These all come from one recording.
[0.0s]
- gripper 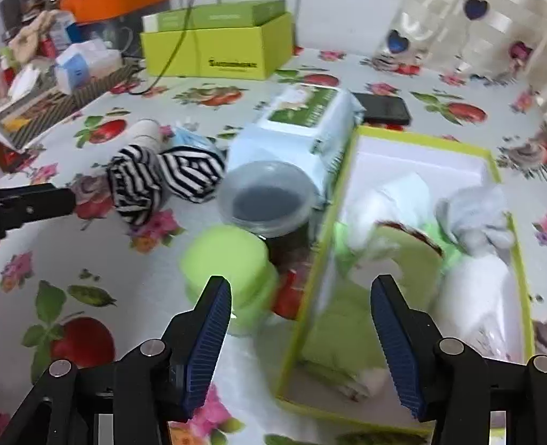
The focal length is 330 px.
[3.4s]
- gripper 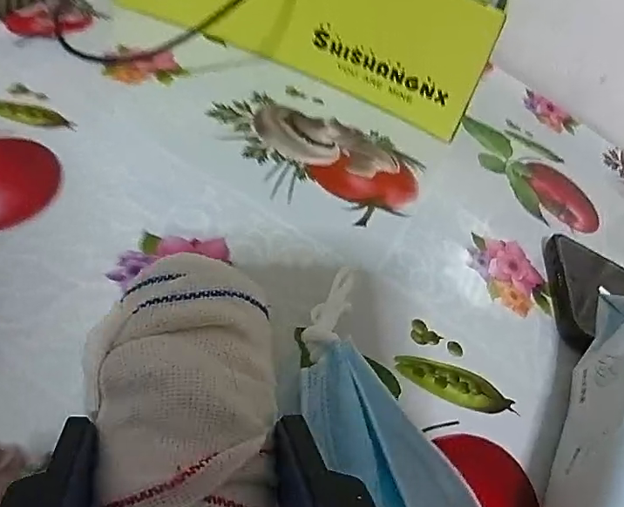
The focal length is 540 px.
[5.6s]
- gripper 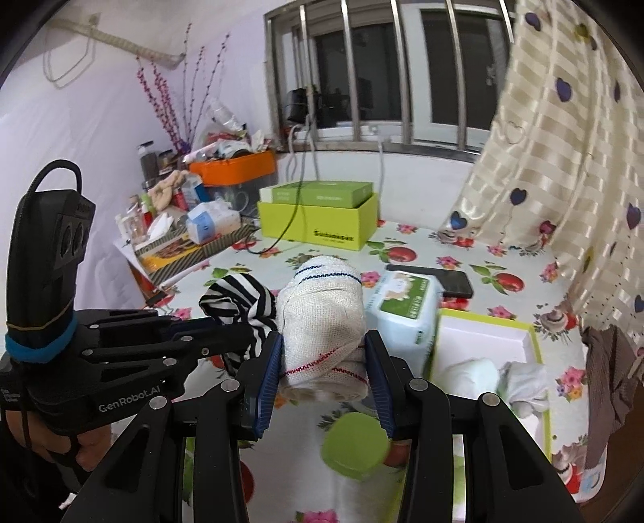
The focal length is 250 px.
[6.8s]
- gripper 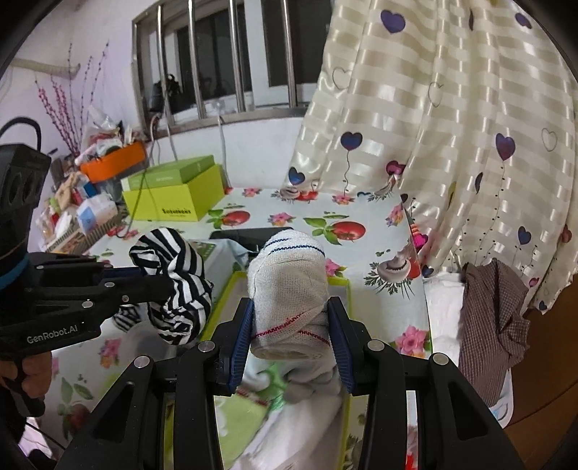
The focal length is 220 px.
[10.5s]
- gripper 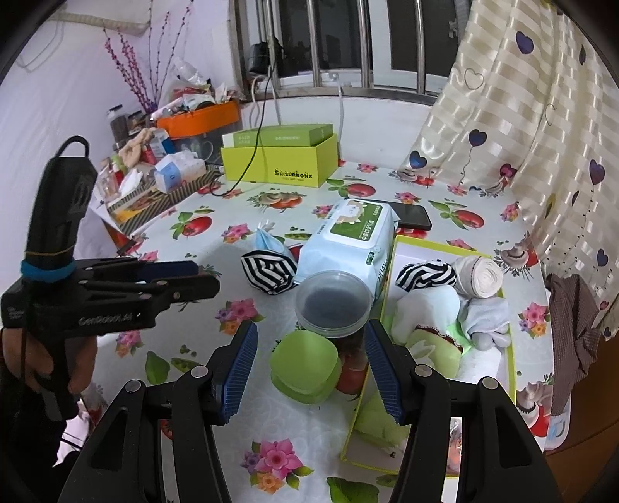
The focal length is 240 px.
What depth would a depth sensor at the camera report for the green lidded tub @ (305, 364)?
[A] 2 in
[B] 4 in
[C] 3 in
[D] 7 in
D
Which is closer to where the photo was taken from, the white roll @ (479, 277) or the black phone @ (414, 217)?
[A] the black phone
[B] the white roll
B
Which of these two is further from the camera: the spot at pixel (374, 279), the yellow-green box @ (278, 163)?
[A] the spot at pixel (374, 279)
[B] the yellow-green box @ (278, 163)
B
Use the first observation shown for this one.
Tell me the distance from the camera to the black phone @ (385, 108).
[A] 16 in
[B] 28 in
A
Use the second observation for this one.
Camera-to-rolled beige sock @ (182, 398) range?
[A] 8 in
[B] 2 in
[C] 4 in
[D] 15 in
C
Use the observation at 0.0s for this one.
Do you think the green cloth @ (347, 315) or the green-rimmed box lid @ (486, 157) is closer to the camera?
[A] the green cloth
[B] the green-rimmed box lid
A
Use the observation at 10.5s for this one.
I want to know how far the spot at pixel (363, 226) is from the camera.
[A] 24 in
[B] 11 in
B
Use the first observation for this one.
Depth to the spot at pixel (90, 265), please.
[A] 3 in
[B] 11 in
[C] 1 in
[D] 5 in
B
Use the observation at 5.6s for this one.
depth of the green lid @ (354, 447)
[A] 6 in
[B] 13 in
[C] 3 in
A
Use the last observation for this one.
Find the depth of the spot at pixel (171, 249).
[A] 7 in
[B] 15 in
B
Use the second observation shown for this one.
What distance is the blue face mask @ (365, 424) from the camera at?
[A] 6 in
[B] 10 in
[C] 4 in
A
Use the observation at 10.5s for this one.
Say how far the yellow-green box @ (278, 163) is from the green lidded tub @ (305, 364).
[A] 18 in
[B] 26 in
A
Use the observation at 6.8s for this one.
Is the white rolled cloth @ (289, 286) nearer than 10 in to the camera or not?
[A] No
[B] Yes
B
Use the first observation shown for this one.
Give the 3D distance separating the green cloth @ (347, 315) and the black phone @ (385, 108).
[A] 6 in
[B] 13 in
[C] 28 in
B
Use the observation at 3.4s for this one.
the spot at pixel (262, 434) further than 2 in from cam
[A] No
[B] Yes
B
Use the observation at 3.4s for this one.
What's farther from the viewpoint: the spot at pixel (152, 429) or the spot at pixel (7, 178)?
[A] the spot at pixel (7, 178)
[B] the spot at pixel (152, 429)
A
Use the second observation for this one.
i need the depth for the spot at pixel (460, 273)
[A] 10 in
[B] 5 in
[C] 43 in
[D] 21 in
A
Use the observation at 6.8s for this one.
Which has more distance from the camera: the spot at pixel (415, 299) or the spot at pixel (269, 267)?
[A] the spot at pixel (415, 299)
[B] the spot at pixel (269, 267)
A
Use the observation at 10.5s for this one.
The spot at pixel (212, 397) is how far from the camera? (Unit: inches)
3 in.
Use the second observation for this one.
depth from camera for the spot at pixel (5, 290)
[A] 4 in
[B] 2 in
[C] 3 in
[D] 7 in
D
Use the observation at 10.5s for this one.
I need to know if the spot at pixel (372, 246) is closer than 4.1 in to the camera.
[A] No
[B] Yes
A
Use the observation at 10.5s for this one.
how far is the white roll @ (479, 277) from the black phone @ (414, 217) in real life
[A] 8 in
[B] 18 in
A
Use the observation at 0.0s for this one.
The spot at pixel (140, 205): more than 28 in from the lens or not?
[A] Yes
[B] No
B
